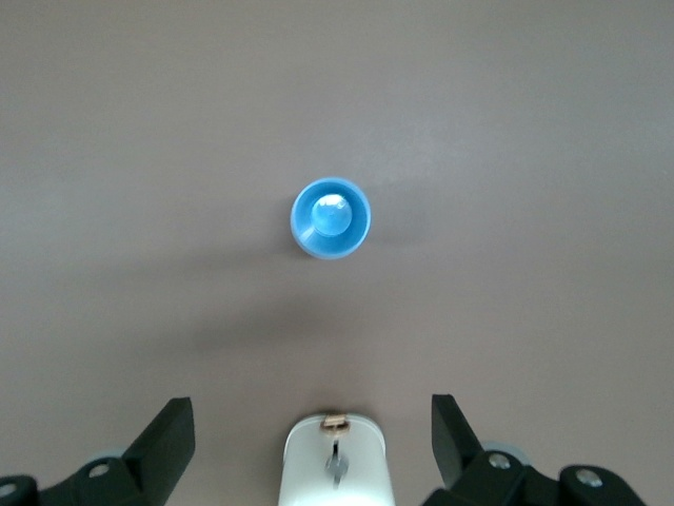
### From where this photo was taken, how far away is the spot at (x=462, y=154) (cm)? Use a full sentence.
Seen from the camera, the spot at (x=462, y=154) lies at a depth of 52.4 cm.

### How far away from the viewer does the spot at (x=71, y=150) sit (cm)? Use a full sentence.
The scene depth at the spot at (x=71, y=150) is 51.8 cm.

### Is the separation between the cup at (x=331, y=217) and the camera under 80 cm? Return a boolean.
true

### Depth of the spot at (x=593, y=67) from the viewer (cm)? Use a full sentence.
The distance from the camera to the spot at (x=593, y=67) is 51.0 cm.

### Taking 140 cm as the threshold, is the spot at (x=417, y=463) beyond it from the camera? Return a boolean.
false

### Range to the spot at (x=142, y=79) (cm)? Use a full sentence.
The spot at (x=142, y=79) lies at roughly 50.8 cm from the camera.

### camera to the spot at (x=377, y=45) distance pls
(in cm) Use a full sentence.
The depth of the spot at (x=377, y=45) is 50.6 cm.

